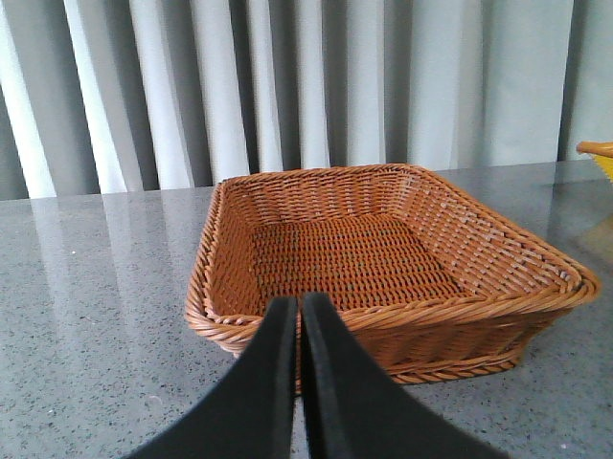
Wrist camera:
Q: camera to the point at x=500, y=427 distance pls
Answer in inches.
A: 10.1
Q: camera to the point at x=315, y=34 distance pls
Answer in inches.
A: 28.3
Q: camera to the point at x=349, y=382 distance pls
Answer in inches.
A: 2.9
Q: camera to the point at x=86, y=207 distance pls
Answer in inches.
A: 27.1
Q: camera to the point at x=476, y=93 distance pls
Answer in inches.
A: 29.8
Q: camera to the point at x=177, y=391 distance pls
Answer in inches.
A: 11.7
